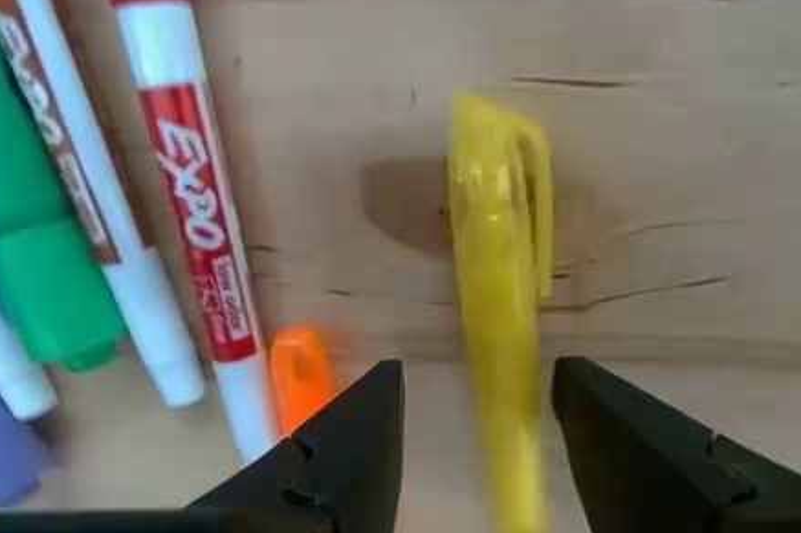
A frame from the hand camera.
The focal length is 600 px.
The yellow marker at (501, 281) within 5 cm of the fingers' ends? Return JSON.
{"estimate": true}

